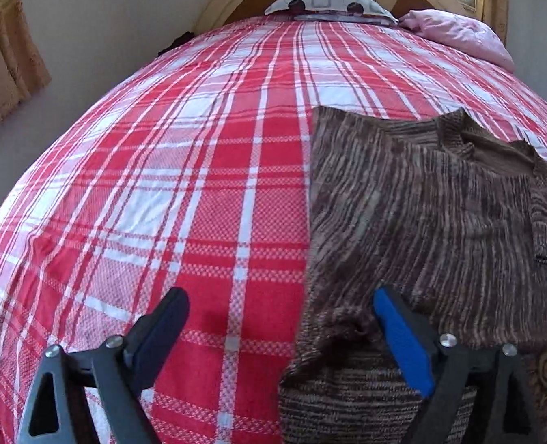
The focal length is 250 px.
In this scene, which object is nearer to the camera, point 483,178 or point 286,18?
point 483,178

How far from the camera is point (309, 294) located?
0.114m

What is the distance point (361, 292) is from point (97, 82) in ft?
5.412

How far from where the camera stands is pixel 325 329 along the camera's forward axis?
0.099 metres

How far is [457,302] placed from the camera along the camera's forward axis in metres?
0.099

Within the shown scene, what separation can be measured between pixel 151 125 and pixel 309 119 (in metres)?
0.188

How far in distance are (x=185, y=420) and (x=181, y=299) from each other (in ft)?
0.195

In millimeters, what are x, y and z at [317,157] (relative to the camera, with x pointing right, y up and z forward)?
(31, 46, 170)

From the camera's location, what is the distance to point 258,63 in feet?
1.253

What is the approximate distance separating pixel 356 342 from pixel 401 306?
27mm

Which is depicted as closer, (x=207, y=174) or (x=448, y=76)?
(x=207, y=174)

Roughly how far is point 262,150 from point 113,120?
26.5cm

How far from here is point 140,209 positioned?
0.170 meters

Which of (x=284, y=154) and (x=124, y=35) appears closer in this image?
(x=284, y=154)

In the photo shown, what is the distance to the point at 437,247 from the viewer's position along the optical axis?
0.393 ft

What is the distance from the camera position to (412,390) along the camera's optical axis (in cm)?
7.8

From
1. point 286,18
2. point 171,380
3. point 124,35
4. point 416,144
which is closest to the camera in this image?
point 171,380

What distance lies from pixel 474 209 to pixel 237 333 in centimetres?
17.0

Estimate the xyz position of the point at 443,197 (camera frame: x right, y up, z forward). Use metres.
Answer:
(0.112, 0.016, 0.136)

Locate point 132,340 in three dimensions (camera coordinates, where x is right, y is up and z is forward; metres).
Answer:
(-0.048, -0.040, 0.068)

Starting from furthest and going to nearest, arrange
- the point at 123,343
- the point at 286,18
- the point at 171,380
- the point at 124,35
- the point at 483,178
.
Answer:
the point at 124,35 > the point at 286,18 > the point at 483,178 > the point at 171,380 > the point at 123,343

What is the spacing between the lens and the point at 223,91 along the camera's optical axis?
0.971ft

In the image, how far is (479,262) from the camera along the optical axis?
110 mm
